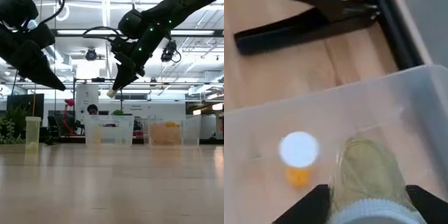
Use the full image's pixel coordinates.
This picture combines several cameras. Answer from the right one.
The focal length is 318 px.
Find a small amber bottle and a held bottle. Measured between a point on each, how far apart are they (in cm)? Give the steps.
Small amber bottle: pixel (299, 158), depth ~ 21.2 cm
Held bottle: pixel (373, 213), depth ~ 7.0 cm
Gap in the image plane ~ 3.5 cm
Depth gap = 21.2 - 7.0 = 14.2 cm
Distance = sqrt(gap in the image plane**2 + depth gap**2) = sqrt(3.5**2 + 14.2**2) = 14.6 cm
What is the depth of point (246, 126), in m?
0.27
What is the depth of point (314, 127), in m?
0.29
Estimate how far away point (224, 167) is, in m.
0.27
